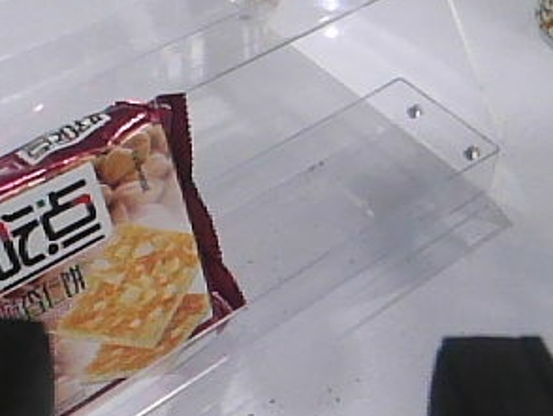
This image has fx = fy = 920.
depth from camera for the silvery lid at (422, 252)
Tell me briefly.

This image doesn't seem to have a silvery lid in it.

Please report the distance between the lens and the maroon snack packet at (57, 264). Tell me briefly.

14.3 in from the camera.

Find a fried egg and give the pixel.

This image doesn't seem to have a fried egg in it.

